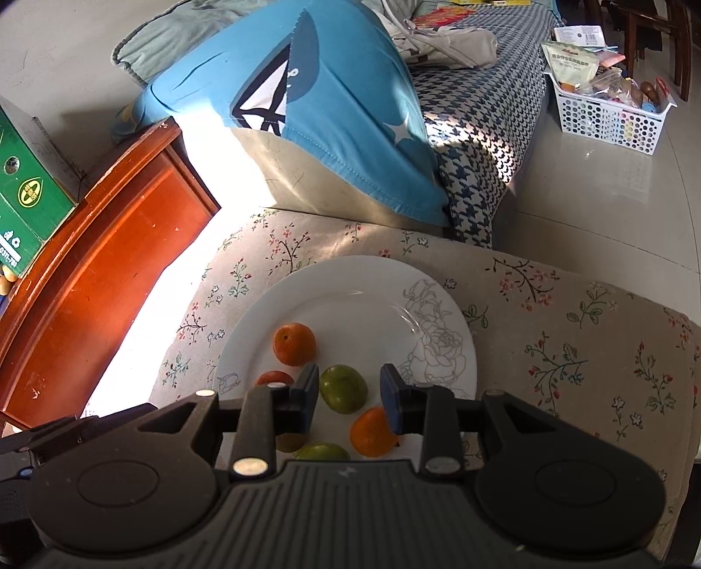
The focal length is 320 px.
Question: Tell me if the white plate seen at (373, 298) is farther away than the orange seen at (373, 432).
A. Yes
B. No
Answer: A

Question: Looking at this photo, what's the depth of the green fruit seen at (344, 388)?
A. 45.8 centimetres
B. 19.2 centimetres
C. 29.6 centimetres
D. 70.6 centimetres
Answer: B

Question: The spot at (330, 307): more than 20 centimetres from the lens or not?
A. Yes
B. No
Answer: A

